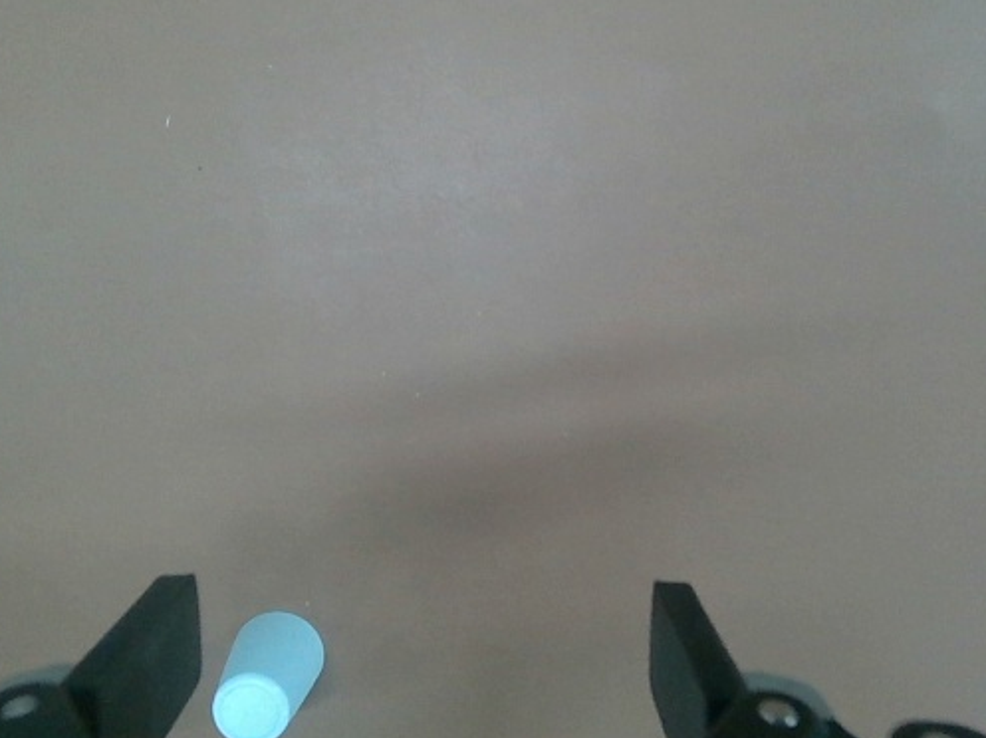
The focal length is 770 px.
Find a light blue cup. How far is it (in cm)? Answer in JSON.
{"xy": [272, 669], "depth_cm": 56.3}
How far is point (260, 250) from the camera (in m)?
0.610
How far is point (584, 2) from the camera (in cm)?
59.8
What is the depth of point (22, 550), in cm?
62.7
